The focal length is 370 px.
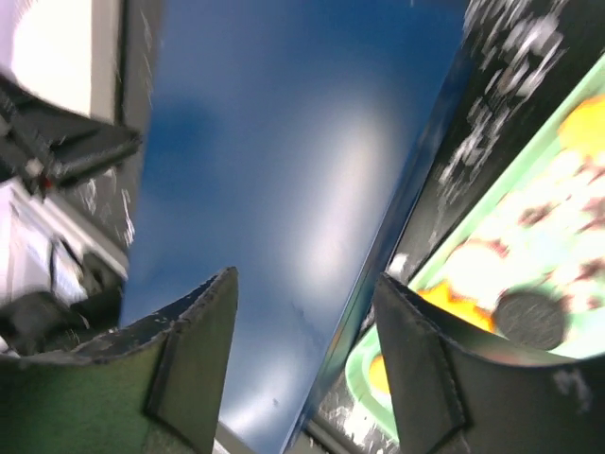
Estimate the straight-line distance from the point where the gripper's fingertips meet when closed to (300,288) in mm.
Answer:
121

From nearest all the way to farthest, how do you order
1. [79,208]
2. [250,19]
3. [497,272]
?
[250,19], [497,272], [79,208]

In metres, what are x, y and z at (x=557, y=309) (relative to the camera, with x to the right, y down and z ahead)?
(0.175, 0.055, 0.256)

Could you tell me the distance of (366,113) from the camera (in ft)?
0.73

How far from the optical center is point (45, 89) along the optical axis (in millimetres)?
502

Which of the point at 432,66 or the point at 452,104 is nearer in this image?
the point at 432,66

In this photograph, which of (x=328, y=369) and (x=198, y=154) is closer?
(x=198, y=154)

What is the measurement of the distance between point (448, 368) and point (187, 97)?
27.5cm

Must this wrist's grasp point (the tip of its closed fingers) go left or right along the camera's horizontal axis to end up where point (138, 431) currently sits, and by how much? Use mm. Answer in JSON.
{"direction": "left", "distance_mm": 28}

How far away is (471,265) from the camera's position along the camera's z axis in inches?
11.10

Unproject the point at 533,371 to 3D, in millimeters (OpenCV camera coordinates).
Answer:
(26, 16, 43)

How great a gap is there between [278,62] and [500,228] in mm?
197

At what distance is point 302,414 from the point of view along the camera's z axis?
11.78 inches

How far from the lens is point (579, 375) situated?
1.56 inches

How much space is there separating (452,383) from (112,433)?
0.06 metres

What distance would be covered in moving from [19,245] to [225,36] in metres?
0.62

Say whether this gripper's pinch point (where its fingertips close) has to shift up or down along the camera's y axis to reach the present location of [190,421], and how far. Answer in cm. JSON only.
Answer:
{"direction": "down", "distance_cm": 2.7}

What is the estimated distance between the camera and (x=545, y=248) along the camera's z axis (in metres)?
0.26

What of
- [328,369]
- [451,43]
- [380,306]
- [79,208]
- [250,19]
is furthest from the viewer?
[79,208]

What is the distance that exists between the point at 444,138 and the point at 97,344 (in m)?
0.28

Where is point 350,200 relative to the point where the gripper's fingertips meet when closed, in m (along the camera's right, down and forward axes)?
(0.030, -0.039, 0.089)

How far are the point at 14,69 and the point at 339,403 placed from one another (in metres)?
0.63

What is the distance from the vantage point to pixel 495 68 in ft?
0.86

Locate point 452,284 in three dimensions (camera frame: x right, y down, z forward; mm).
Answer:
(115, 42, 291)

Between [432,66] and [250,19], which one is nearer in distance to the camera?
[432,66]

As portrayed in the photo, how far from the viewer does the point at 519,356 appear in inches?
2.58

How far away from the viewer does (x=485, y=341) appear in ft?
0.25
